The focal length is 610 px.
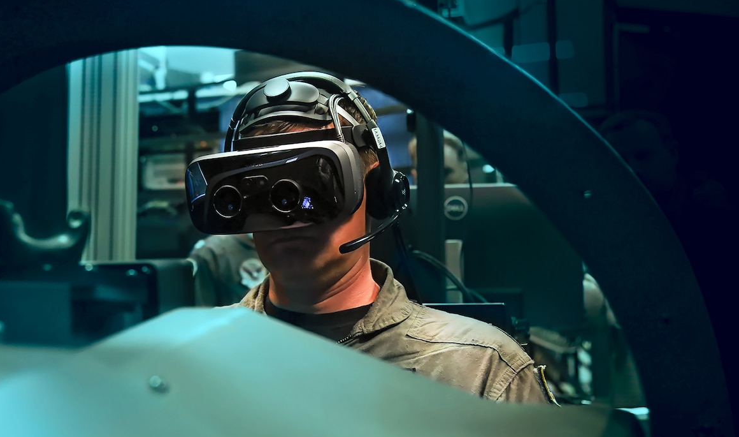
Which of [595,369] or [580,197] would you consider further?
[595,369]

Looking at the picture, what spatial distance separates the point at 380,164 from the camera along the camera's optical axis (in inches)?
39.5

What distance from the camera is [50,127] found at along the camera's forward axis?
164 cm

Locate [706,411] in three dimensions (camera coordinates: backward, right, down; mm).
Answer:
(-329, 185, 105)

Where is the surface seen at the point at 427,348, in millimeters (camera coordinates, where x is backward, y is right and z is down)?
(-1046, 100, 223)

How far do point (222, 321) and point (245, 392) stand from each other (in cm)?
5

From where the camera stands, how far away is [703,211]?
1.74 ft

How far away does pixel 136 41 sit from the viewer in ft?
1.28

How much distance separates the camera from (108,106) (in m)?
1.86

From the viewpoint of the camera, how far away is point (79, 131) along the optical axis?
183 centimetres

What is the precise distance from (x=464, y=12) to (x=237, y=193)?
20.3 inches

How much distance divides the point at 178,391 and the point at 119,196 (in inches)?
67.9

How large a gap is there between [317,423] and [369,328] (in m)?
0.75

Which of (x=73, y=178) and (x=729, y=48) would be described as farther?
(x=73, y=178)

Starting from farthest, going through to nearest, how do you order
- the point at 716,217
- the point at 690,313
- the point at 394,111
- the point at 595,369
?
the point at 595,369
the point at 394,111
the point at 716,217
the point at 690,313

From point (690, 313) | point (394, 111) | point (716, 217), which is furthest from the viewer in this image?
point (394, 111)

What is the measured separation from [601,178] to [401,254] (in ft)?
3.10

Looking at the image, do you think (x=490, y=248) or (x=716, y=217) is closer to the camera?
(x=716, y=217)

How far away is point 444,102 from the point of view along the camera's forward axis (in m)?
0.34

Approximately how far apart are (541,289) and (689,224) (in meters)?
0.85

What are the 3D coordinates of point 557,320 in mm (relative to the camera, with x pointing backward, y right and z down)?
(-1400, 436, 236)

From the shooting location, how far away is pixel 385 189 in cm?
101

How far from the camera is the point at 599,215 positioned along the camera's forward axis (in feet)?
1.08
